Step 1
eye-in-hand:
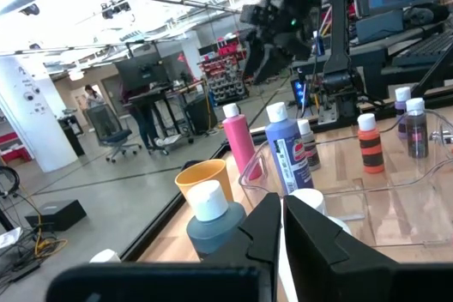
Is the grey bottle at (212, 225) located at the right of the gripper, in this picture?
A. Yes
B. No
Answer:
B
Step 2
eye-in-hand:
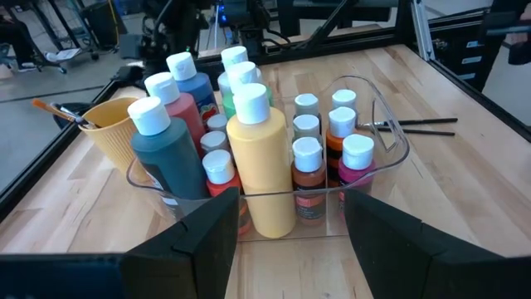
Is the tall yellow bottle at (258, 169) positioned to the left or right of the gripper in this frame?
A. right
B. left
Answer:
B
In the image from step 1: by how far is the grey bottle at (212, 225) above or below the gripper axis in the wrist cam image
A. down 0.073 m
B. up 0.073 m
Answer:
A
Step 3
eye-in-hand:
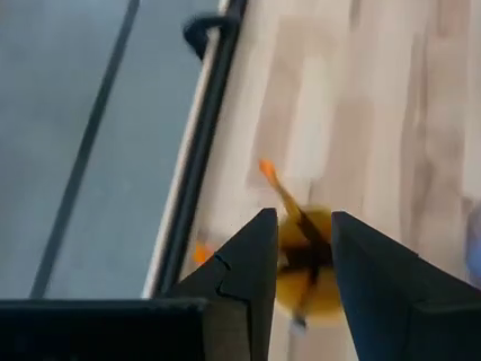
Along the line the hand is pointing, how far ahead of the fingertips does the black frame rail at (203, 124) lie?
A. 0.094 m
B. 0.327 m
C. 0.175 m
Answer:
B
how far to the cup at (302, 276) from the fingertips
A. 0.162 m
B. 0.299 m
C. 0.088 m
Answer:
A
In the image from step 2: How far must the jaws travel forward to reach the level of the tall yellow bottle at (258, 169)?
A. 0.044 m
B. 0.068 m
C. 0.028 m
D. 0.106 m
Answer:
D
